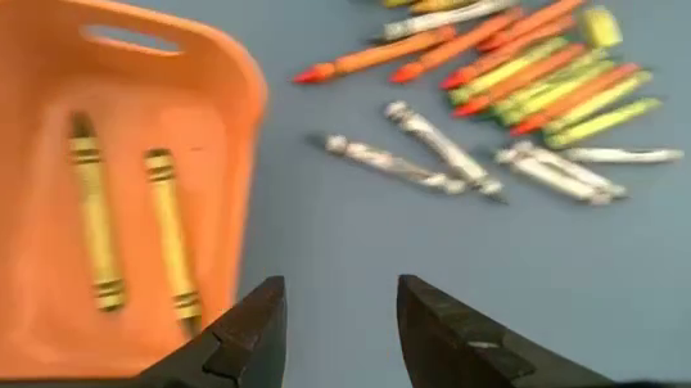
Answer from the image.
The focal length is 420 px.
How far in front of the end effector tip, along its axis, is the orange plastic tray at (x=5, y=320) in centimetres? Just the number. 6.0
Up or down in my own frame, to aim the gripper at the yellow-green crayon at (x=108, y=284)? down
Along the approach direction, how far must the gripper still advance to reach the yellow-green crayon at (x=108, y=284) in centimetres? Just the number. 7.6
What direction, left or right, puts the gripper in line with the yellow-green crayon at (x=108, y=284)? left
